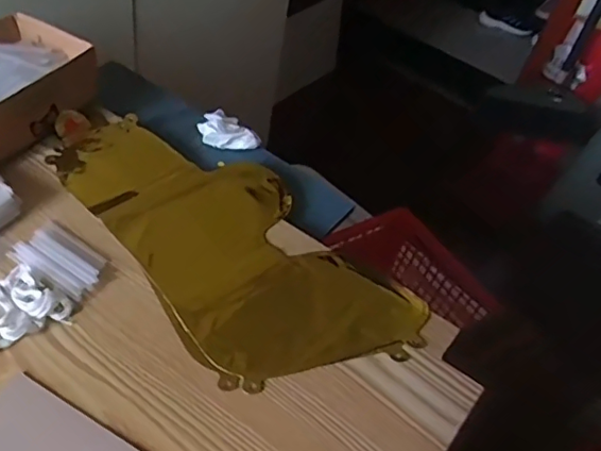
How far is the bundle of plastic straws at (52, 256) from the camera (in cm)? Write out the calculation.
Endpoints: (20, 241), (89, 293)
Actual size: about 8.0 cm
Size in the image = sqrt((89 - 20)^2 + (293 - 241)^2) = 86 px
Focal length: about 590 px
Distance from the camera = focal length * actual size / size in the image = 590 * 8.0 / 86 = 54.9 cm
